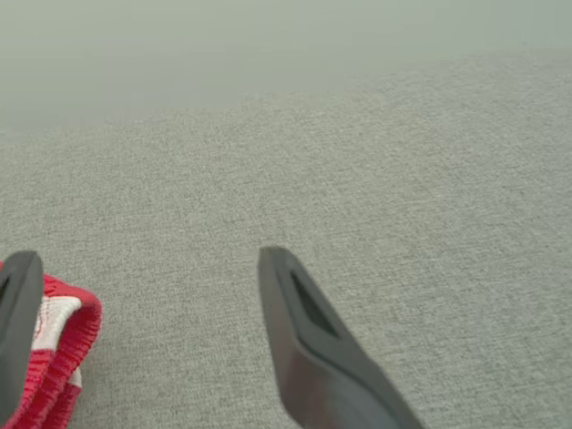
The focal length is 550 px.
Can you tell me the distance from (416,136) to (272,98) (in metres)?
0.121

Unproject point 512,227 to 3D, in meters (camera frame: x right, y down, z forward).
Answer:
(0.100, 0.006, 0.287)

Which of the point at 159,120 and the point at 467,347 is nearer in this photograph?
the point at 467,347

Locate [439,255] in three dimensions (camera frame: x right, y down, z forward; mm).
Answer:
(65, 18, 269)

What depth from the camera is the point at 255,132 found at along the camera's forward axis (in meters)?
0.375

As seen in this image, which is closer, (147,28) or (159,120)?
(159,120)

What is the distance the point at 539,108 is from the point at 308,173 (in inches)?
6.49

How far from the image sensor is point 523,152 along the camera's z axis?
345 millimetres

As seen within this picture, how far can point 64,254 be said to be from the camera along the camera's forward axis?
0.861 feet

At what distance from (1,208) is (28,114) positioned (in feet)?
1.481

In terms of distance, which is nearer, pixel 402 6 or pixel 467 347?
pixel 467 347

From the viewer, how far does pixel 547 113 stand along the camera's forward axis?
388 millimetres

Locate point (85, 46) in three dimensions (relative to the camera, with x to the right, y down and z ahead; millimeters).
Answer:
(-250, -218, 664)

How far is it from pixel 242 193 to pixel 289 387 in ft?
0.735

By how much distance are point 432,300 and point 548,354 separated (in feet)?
0.137

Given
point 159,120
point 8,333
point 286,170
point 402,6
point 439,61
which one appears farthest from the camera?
point 402,6

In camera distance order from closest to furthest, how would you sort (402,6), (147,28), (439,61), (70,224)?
(70,224), (439,61), (147,28), (402,6)

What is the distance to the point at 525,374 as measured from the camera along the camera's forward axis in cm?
21.9

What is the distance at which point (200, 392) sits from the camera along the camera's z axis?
0.203 metres

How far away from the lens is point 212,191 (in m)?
0.311

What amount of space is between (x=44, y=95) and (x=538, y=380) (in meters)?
0.652

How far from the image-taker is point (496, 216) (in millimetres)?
294

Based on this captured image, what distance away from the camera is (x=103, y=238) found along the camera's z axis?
272 millimetres
